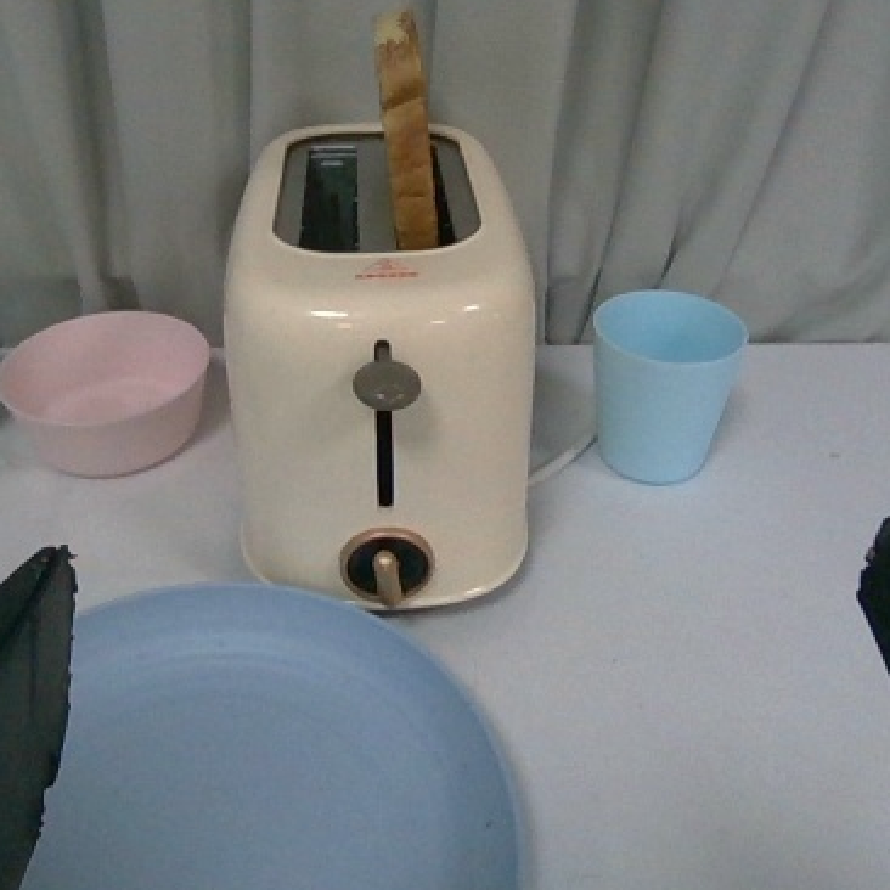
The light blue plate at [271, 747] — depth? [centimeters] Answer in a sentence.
The distance from the camera to the light blue plate at [271, 747] is 37.7 centimeters.
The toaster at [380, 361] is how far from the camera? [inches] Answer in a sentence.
The toaster at [380, 361] has a depth from the camera of 14.1 inches.
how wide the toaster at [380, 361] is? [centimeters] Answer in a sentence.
The width across the toaster at [380, 361] works out to 12.4 centimeters.
